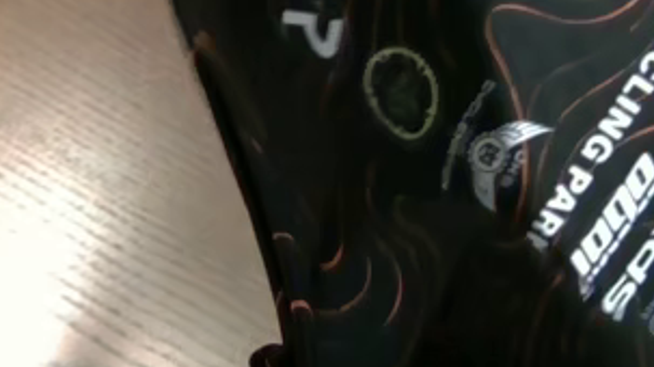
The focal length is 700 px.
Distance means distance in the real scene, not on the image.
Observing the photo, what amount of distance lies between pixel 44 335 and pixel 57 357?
1.2cm

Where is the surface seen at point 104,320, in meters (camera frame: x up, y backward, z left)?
(-0.062, -0.315, 0.101)

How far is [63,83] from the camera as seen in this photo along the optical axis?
28.4cm

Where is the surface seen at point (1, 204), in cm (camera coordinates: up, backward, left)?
(-0.9, -29.4, 14.0)

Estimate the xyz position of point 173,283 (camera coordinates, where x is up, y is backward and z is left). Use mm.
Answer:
(-45, -315, 69)

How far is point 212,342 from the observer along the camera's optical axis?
0.325m

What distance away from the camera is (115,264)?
0.308 metres

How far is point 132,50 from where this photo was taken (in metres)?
0.285

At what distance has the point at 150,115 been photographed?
0.293m

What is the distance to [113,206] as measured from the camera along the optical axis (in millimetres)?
301

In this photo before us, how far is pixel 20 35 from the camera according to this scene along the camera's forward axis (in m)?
0.277

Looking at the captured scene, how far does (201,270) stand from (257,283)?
0.026 meters

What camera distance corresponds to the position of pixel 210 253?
0.313 metres

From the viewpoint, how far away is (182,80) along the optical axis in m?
0.291
